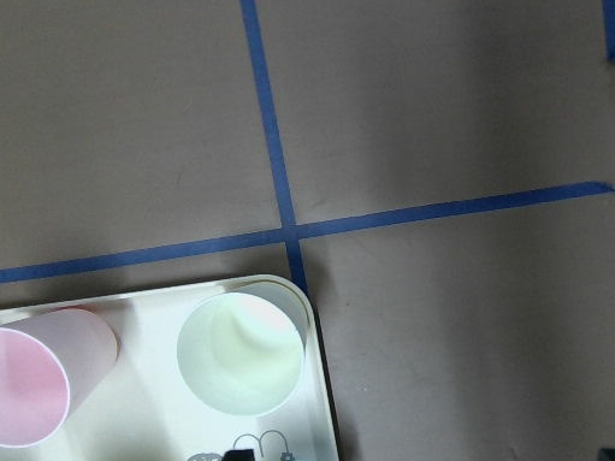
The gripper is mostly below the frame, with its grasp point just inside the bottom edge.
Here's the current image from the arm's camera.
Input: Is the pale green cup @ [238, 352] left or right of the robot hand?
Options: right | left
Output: left
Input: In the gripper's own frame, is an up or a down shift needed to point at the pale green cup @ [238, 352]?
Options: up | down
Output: down
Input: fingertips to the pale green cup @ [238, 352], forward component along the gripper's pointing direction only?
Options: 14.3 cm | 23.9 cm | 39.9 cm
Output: 23.9 cm
